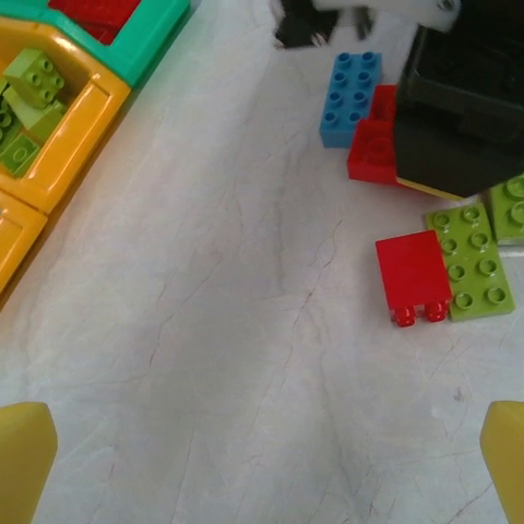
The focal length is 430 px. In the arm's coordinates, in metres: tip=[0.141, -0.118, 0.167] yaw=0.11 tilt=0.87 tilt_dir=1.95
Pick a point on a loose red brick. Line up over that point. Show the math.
Loose red brick: at (413, 273)
Going straight down, the gripper lands at: (353, 427)
Error right in the picture ≈ 0.040 m
Error up in the picture ≈ 0.074 m
Picture right, in the arm's axes = (cos(yaw), sin(yaw)) = (cos(0.11), sin(0.11)) = (0.994, 0.110)
Picture up, in the arm's axes = (-sin(yaw), cos(yaw)) = (-0.110, 0.994)
Move = error right × picture right + error up × picture up = 0.040 × (0.994, 0.110) + 0.074 × (-0.110, 0.994) = (0.032, 0.078) m
New position = tip + move = (0.141, -0.118) + (0.032, 0.078) = (0.173, -0.040) m
Length of the move = √(0.032² + 0.078²) = 0.084 m
Already lined up (within 0.02 m)? 0.084 ≥ 0.02, so no
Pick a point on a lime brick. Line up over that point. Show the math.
Lime brick: at (475, 259)
Going straight down, the gripper lands at: (353, 427)
Error right in the picture ≈ 0.075 m
Error up in the picture ≈ 0.085 m
Picture right, in the arm's axes = (cos(yaw), sin(yaw)) = (cos(0.11), sin(0.11)) = (0.994, 0.110)
Picture up, in the arm's axes = (-sin(yaw), cos(yaw)) = (-0.110, 0.994)
Move = error right × picture right + error up × picture up = 0.075 × (0.994, 0.110) + 0.085 × (-0.110, 0.994) = (0.065, 0.093) m
New position = tip + move = (0.141, -0.118) + (0.065, 0.093) = (0.206, -0.025) m
Length of the move = √(0.065² + 0.093²) = 0.113 m
Already lined up (within 0.02 m)? 0.113 ≥ 0.02, so no
